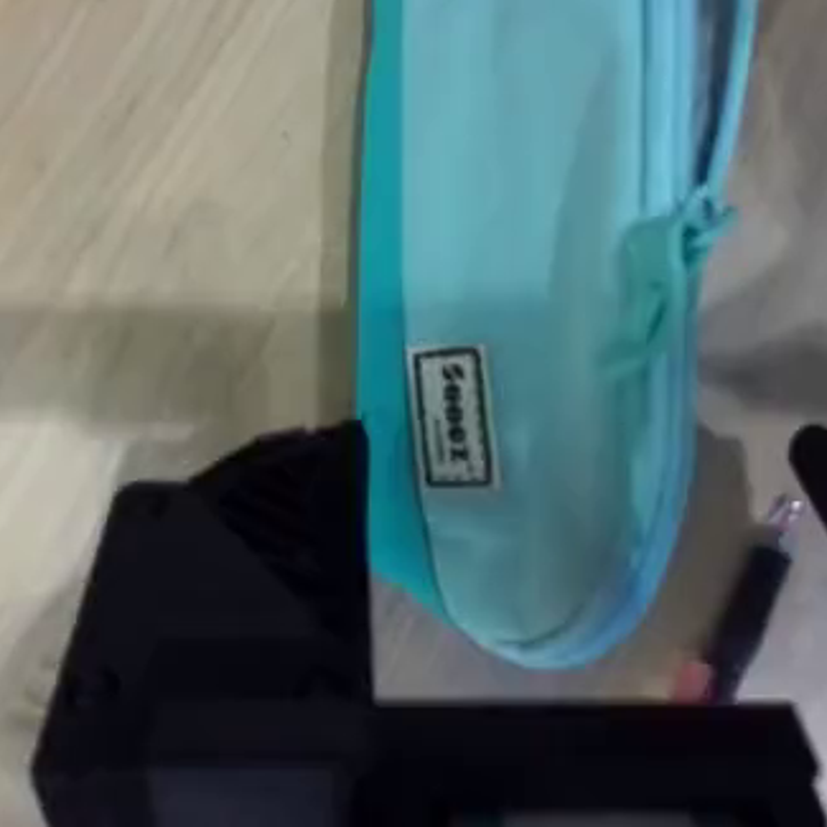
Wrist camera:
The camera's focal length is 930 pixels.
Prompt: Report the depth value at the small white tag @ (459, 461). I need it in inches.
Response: Its depth is about 9 inches.

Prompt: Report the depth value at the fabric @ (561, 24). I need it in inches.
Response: Its depth is about 7 inches.

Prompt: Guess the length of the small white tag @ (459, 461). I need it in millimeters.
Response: Best guess, 34 millimeters.

